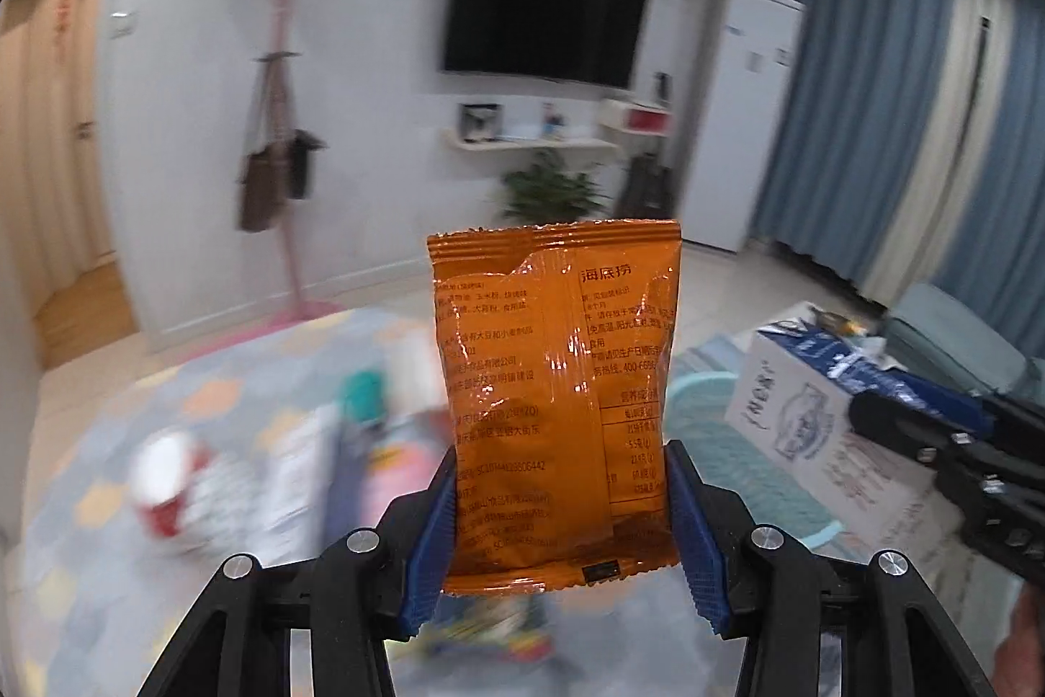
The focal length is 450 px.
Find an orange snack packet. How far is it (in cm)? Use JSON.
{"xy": [553, 321], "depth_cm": 10.6}
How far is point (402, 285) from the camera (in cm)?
181.0
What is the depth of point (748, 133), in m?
2.234
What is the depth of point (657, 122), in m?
2.183
